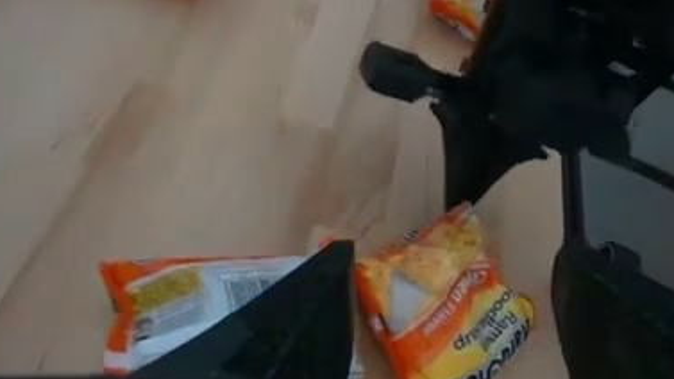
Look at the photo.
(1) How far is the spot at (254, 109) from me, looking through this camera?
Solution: 16.7 in
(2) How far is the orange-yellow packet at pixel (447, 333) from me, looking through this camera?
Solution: 13.2 in
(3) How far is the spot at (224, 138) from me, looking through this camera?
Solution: 15.8 in
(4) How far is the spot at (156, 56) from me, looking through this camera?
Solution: 16.5 in
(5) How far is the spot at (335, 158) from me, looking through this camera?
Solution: 16.7 in
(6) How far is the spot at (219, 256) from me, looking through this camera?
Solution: 14.1 in
